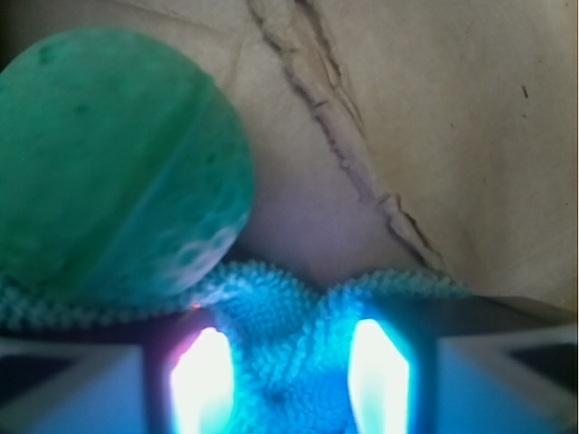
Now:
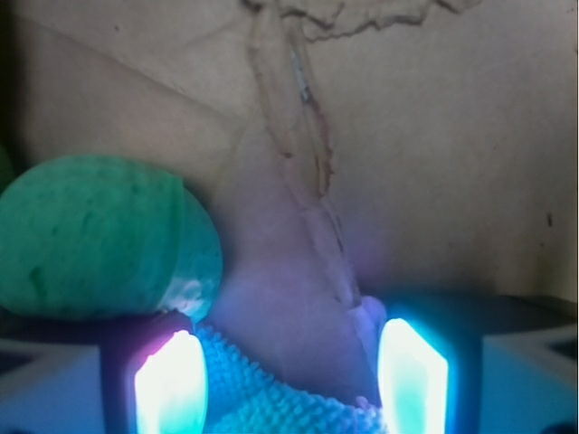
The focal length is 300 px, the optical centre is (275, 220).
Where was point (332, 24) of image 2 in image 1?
out of view
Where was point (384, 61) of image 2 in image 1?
out of view
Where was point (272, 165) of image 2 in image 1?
[274, 73]
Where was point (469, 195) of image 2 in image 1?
[457, 76]
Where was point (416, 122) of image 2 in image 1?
[399, 13]
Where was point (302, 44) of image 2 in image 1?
out of view
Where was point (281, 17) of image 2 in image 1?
out of view
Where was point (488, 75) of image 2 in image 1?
out of view
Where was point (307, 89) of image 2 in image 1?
out of view
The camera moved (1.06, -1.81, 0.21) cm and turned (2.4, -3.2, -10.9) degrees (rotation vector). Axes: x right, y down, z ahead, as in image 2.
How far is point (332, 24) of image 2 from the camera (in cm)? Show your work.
Match in image 1: out of view, so can't triangulate
Depth by eye ≈ 6.0 cm
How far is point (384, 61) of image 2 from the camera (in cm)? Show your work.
Match in image 1: out of view, so can't triangulate
Depth by eye ≈ 6.2 cm
